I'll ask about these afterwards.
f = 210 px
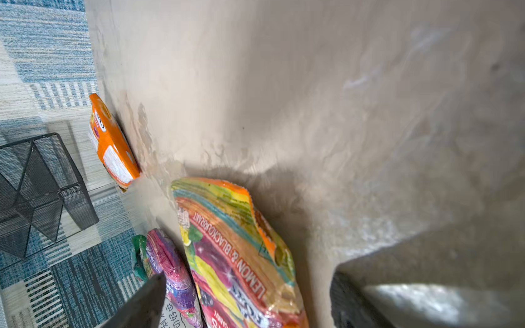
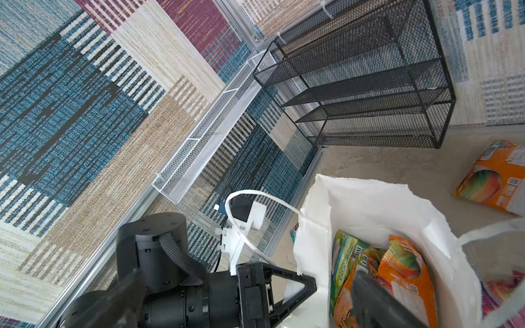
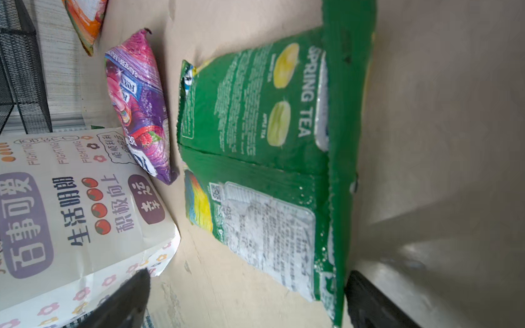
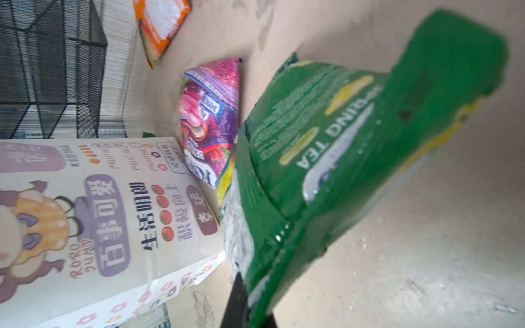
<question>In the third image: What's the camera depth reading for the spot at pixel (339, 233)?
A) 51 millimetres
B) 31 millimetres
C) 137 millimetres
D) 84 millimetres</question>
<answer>D</answer>
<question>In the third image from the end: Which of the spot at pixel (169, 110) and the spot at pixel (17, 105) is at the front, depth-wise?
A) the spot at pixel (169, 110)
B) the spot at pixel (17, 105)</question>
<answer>B</answer>
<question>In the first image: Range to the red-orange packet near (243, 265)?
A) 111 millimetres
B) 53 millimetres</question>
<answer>A</answer>
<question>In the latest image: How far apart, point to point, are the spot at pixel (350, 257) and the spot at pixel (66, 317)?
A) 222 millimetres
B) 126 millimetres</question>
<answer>A</answer>
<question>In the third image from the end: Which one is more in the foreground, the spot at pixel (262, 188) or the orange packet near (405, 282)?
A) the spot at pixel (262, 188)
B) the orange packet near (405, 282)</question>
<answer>B</answer>
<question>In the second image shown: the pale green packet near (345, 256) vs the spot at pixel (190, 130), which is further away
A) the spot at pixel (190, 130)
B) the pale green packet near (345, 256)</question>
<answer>A</answer>
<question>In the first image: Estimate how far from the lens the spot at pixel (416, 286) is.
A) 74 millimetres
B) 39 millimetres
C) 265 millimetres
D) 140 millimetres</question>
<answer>A</answer>
